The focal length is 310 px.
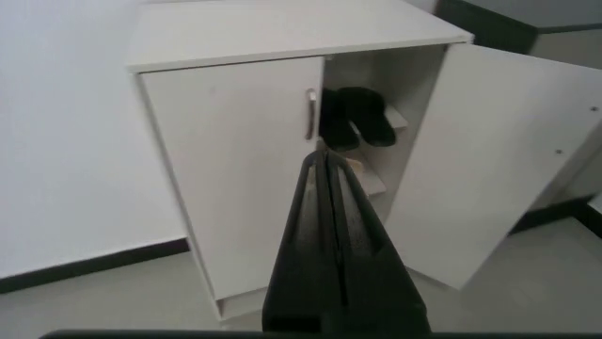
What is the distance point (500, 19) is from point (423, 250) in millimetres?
554

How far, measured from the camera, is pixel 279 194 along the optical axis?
0.58m

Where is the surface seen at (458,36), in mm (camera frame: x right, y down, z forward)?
(246, -211, 469)

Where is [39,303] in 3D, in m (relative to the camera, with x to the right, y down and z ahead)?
(-0.767, 0.388, 0.895)

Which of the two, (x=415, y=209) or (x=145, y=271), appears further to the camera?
(x=145, y=271)

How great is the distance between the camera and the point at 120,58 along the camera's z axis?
593 mm

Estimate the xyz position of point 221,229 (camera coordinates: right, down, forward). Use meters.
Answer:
(-0.150, 0.109, 0.589)

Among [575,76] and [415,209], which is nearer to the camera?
[575,76]

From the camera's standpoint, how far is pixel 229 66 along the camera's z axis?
385mm

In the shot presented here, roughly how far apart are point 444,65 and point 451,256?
19.65 inches

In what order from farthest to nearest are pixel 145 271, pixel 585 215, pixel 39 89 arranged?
pixel 585 215 → pixel 145 271 → pixel 39 89

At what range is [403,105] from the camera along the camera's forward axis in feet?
2.20

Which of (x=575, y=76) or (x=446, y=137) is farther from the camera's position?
(x=446, y=137)

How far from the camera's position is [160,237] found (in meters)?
0.96

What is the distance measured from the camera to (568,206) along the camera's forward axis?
128.0 cm

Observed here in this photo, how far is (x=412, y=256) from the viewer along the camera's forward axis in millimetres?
839

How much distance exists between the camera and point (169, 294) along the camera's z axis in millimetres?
933

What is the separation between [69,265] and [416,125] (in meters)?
1.05

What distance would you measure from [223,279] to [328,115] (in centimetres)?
44.6

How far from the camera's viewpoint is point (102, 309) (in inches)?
35.22

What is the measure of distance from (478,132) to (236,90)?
0.44 metres

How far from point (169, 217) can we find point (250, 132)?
0.58 metres

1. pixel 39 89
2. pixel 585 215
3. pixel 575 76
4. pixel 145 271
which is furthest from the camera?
pixel 585 215
